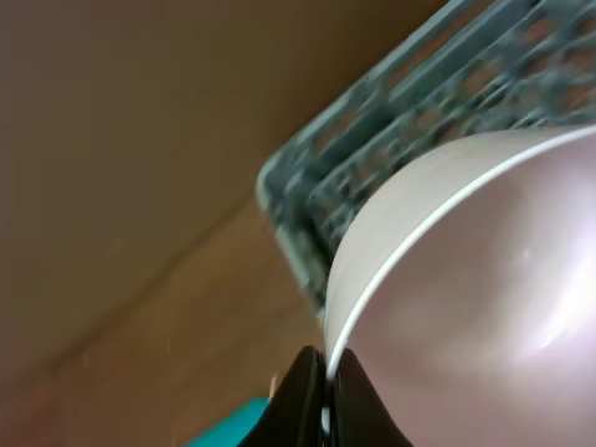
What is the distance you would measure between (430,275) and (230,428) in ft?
1.544

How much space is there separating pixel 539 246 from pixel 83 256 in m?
0.522

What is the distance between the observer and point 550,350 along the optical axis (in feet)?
0.431

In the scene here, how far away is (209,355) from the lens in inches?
22.47

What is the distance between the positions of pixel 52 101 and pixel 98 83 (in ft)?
0.123

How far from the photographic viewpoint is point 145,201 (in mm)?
484

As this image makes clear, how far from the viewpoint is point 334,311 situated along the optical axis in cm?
9.6

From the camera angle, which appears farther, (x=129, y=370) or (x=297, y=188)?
(x=129, y=370)

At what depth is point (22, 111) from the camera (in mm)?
331

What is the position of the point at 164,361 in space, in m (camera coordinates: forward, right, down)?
(0.619, -0.199, 0.208)

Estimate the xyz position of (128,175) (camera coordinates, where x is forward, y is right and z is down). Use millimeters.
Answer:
(436, -178, -51)

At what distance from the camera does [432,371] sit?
0.135 m

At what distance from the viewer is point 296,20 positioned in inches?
14.55

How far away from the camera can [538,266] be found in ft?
0.433

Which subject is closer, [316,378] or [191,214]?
[316,378]

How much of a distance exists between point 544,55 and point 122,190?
1.501ft

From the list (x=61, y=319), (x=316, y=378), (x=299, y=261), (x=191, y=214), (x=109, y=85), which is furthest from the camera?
(x=61, y=319)

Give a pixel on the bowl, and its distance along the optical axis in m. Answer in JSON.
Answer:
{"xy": [528, 273], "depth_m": 0.133}
